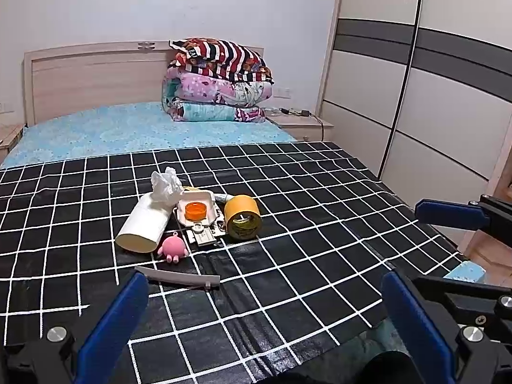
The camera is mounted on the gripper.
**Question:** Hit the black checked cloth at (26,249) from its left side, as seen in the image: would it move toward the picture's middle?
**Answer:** yes

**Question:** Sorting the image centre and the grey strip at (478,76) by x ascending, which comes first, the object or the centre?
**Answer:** the centre

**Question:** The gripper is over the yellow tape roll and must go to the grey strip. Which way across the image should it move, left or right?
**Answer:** right

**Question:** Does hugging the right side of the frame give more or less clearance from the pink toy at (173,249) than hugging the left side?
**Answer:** more

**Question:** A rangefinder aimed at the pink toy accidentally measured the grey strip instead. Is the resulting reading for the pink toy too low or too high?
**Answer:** too high

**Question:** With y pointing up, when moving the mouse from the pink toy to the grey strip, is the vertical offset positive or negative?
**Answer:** positive

